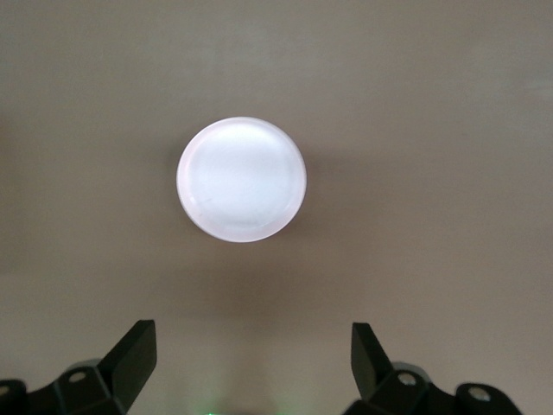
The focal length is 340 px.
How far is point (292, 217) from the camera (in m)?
0.508
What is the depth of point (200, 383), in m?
0.604
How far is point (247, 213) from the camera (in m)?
0.516
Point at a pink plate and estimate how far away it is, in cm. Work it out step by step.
Pixel: (241, 180)
Opposite edges: (176, 179), (306, 179)
Size in the image = 306 - 176 = 130 px
Physical size ≈ 18.7 cm
Distance from the camera = focal length × physical size / size in the image = 340 × 18.7 / 130 = 48.9 cm
